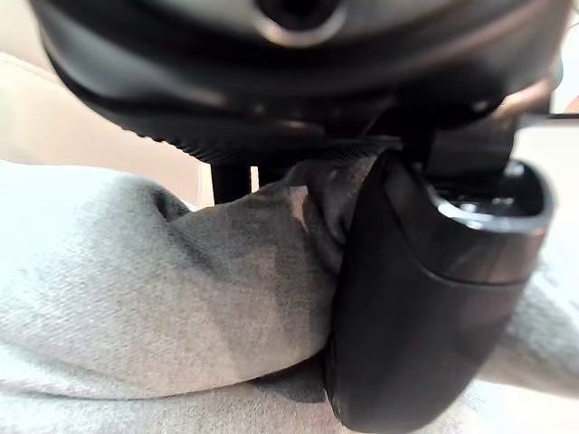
Find the distance between the cloth located at 209,290 and the camera. Give it in mm.
62
What distance separates the spot at 75,240 from the camera in mm?
60
What's the depth to the spot at 236,292 in mm?
64
